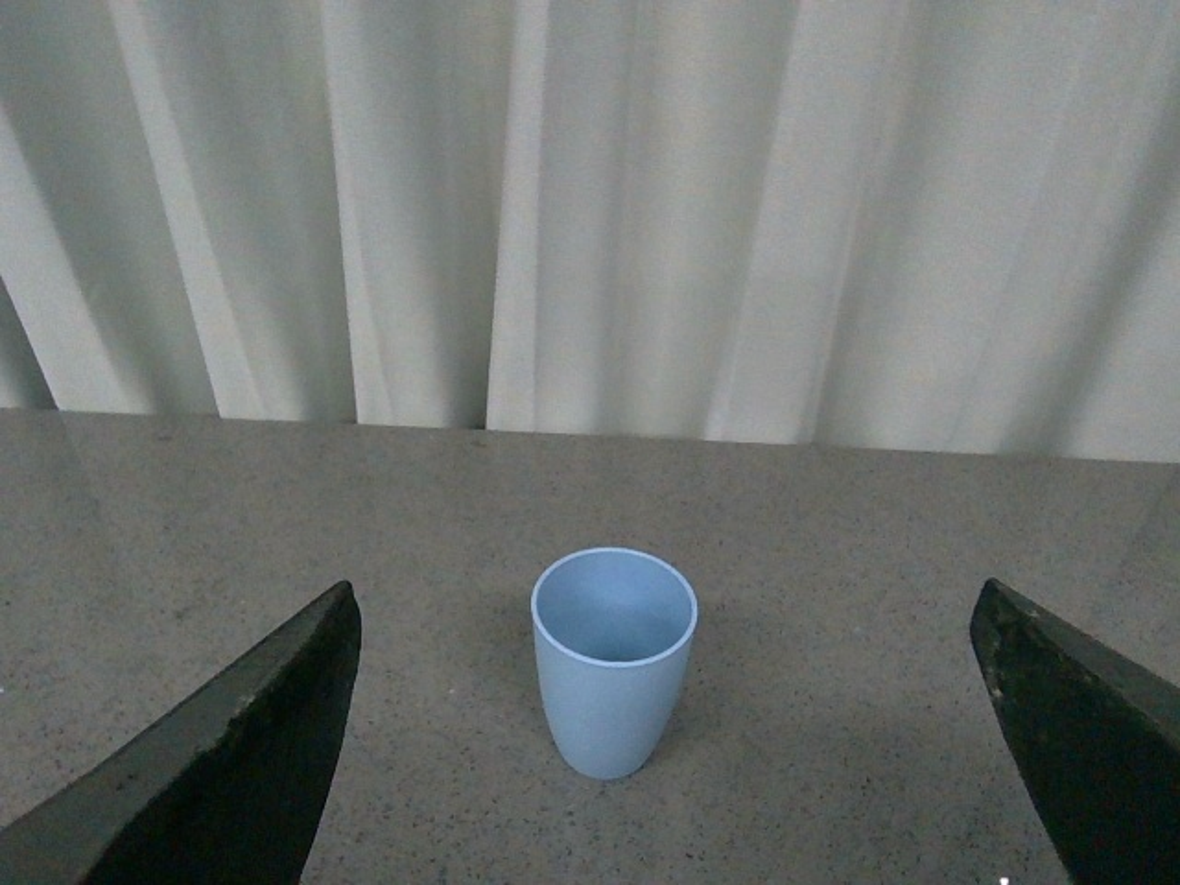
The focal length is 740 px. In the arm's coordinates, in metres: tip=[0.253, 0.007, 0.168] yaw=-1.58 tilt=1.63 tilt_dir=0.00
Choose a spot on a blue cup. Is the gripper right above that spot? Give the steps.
Blue cup: pixel (613, 607)
Going straight down, the gripper lands: below the image
Error right in the image ~ 0.008 m
Error up in the image ~ 0.232 m
Image right, in the arm's axes = (cos(yaw), sin(yaw)) = (cos(-1.58), sin(-1.58)) = (-0.009, -1.000)
Image up, in the arm's axes = (-sin(yaw), cos(yaw)) = (1.000, -0.009)
Move = error right * image right + error up * image up = 0.008 * (-0.009, -1.000) + 0.232 * (1.000, -0.009) = (0.232, -0.010) m
Target = tip + move = (0.253, 0.007) + (0.232, -0.010) = (0.485, -0.003) m
Distance to move = sqrt(0.232**2 + (-0.010)**2) = 0.232 m
Lined up (within 0.02 m)? 0.232 >= 0.02, so no
